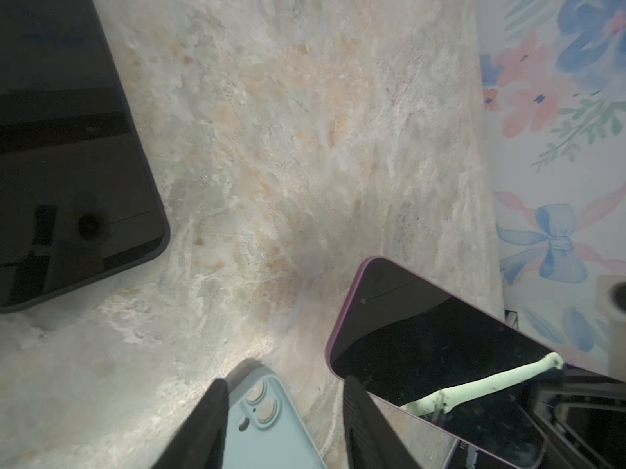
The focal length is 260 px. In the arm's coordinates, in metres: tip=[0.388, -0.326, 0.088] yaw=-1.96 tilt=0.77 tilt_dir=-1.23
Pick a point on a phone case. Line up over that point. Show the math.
Phone case: pixel (267, 440)
Going straight down, the gripper lands at: (208, 336)
Offset right in the image ~ 0.043 m
Offset up in the image ~ -0.076 m
Image right, in the arm's axes = (cos(yaw), sin(yaw)) = (cos(-1.96), sin(-1.96)) = (-0.379, -0.925)
Image up, in the arm's axes = (-sin(yaw), cos(yaw)) = (0.925, -0.379)
Move = offset right * image right + offset up * image up = 0.043 * (-0.379, -0.925) + (-0.076) * (0.925, -0.379) = (-0.087, -0.011) m
Goal = tip + move = (0.388, -0.326) + (-0.087, -0.011) = (0.301, -0.337) m
Distance to move = sqrt((-0.087)**2 + (-0.011)**2) = 0.088 m
Lined up to begin with (within 0.02 m)? 0.088 >= 0.02, so no
